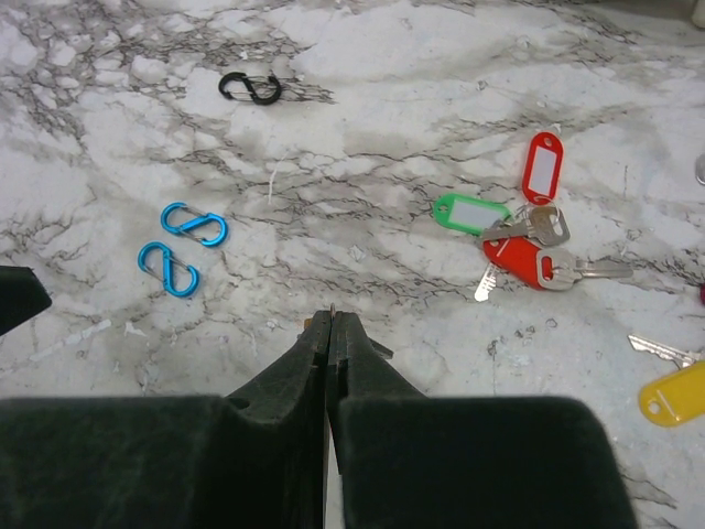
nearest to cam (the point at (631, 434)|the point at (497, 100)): The point at (631, 434).
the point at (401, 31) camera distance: 32.0cm.
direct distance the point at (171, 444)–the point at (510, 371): 23.4cm.
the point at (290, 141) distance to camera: 30.8cm.
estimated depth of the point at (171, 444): 3.2cm.
